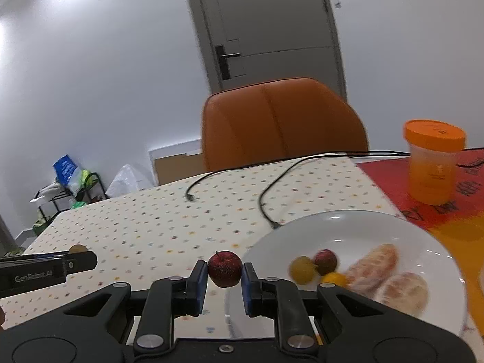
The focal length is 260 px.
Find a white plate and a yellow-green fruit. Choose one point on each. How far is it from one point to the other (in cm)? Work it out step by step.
White plate: at (391, 226), depth ~ 22.7 cm
Yellow-green fruit: at (302, 269), depth ~ 22.3 cm
Offset across the image ~ 10.8 cm
Depth offset = 22.7 - 22.3 = 0.4 cm
Straight-line distance = sqrt(offset across the image**2 + depth offset**2) = sqrt(10.8**2 + 0.4**2) = 10.8 cm
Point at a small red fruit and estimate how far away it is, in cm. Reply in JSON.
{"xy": [224, 268], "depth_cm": 13.6}
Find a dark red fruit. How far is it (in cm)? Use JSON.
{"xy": [326, 261], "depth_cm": 22.3}
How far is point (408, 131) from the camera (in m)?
0.276
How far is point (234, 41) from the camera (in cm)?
135.8
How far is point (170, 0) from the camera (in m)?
1.220
